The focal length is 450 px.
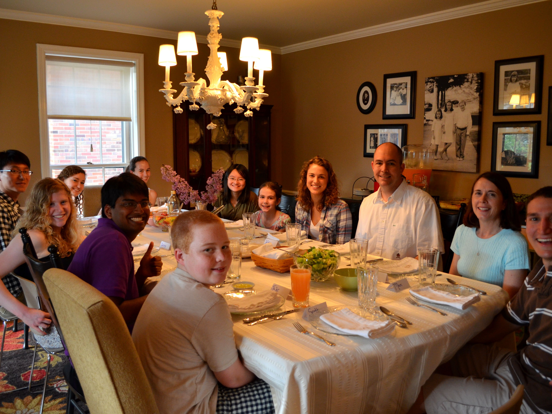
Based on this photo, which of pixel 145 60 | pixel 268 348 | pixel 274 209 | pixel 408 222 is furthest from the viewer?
pixel 145 60

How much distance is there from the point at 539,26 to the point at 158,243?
3571 millimetres

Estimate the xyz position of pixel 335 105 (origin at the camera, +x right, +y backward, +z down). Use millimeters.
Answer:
(739, -5659, -1262)

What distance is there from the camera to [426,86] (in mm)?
4646

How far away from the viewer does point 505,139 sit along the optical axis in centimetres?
410

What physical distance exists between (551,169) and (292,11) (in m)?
2.75

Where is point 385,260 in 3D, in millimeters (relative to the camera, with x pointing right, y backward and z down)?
(548, -2276, 270)

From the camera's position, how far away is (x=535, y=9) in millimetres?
3834

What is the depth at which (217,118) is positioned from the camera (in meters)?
5.68

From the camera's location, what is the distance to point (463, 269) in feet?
7.26

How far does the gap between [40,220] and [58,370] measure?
1176mm

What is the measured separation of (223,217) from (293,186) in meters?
2.37

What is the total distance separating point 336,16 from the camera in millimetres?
4620

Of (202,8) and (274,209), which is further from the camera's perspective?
(202,8)

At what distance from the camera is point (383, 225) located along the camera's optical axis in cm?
291

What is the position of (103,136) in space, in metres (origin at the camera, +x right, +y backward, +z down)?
(-1.99, -5.23, -0.80)

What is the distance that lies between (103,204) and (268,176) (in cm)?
440

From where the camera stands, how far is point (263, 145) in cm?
605

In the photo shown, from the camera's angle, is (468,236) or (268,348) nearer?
(268,348)

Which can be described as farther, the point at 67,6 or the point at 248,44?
the point at 67,6

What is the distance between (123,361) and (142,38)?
482cm

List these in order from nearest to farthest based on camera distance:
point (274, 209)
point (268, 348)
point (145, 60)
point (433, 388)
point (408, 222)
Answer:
point (268, 348)
point (433, 388)
point (408, 222)
point (274, 209)
point (145, 60)

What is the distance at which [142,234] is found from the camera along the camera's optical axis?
3101mm
